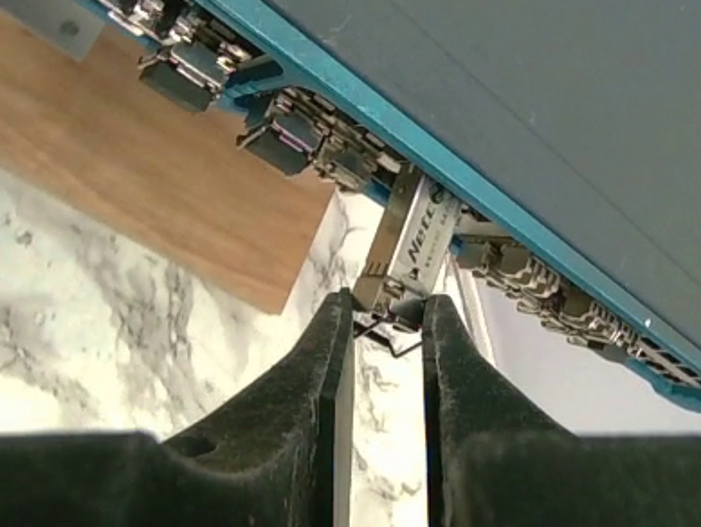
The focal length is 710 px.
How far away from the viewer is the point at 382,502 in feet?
1.649

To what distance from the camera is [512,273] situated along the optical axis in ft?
0.547

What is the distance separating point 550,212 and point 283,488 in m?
0.109

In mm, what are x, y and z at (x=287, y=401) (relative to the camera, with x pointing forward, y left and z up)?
(93, 8, -18)

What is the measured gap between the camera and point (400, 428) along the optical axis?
0.515 metres

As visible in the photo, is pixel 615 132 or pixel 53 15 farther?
pixel 53 15

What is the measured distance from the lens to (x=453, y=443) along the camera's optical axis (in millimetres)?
76

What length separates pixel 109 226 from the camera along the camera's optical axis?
388 mm

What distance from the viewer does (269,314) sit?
0.453 metres

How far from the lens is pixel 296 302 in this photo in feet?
1.531

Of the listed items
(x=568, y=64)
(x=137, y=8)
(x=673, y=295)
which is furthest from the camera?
(x=673, y=295)

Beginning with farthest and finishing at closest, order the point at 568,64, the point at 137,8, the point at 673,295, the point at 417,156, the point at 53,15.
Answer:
the point at 53,15 > the point at 673,295 > the point at 568,64 > the point at 417,156 > the point at 137,8

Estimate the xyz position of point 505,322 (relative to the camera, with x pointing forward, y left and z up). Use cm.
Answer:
(57.1, -12.7, -4.8)

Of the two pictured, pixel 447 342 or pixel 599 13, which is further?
pixel 599 13

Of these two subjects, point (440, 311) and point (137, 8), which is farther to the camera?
point (440, 311)

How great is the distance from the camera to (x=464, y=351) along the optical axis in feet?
0.362

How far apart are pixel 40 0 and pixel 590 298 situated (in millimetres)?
319

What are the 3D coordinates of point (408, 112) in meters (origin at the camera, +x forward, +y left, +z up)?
(0.128, -0.011, 0.028)

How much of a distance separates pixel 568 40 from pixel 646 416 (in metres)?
0.418

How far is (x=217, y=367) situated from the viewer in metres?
0.432

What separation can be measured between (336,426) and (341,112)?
69 millimetres

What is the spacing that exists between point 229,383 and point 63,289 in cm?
11.0

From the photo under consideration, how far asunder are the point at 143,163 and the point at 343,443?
1.070 feet
